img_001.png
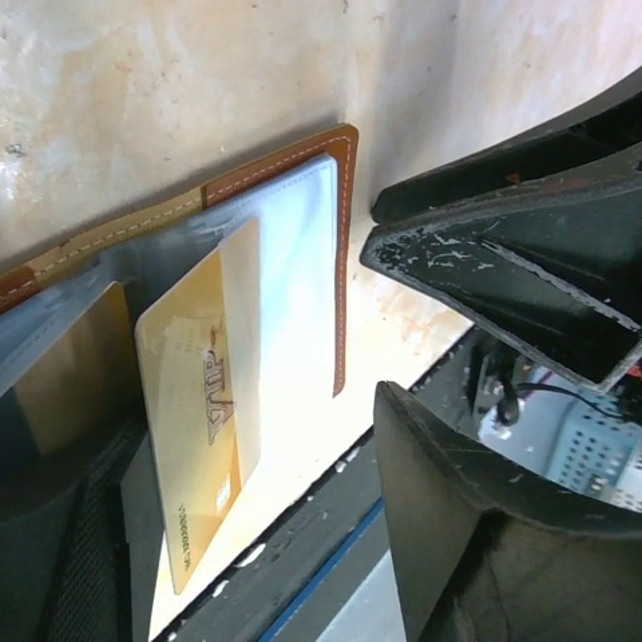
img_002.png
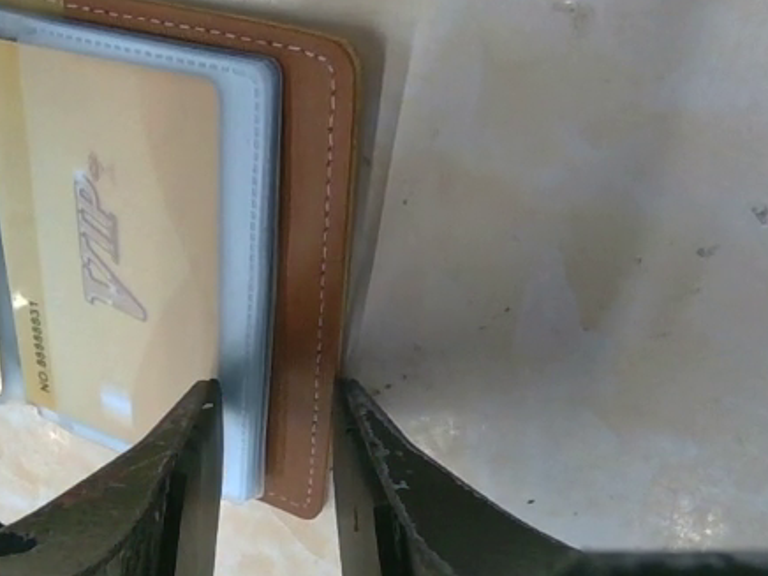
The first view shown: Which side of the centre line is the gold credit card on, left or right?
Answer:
left
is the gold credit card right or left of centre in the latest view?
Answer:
left
